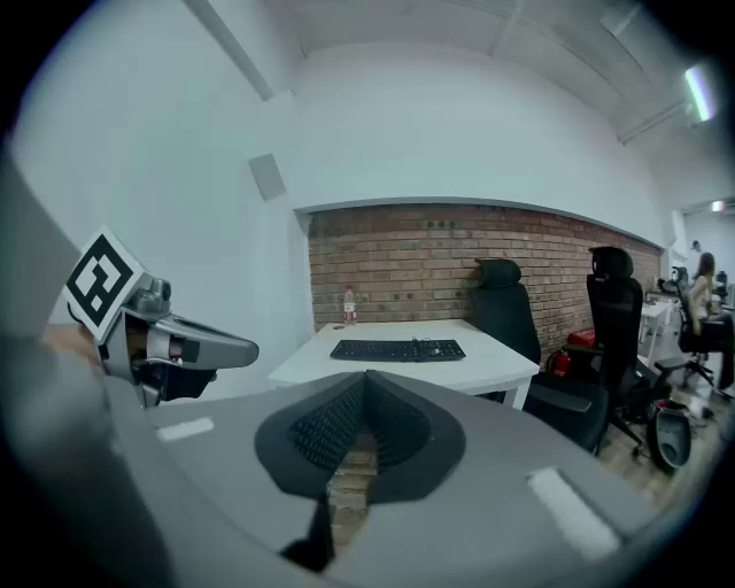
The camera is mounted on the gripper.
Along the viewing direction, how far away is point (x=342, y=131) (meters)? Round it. 0.76
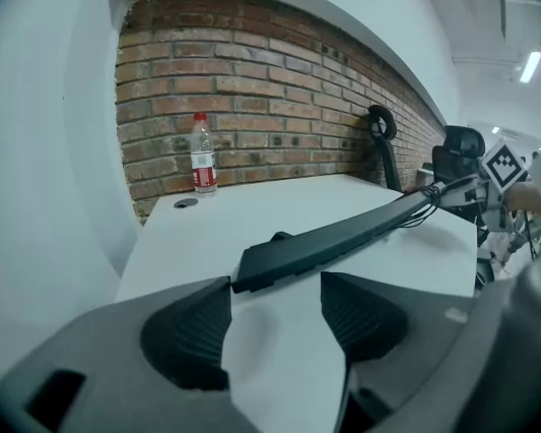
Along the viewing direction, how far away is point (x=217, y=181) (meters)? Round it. 0.48
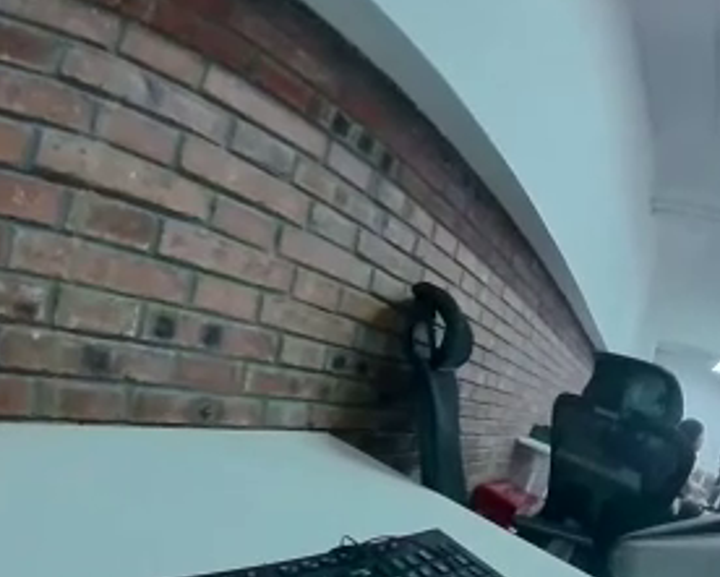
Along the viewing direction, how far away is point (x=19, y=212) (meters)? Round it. 0.37
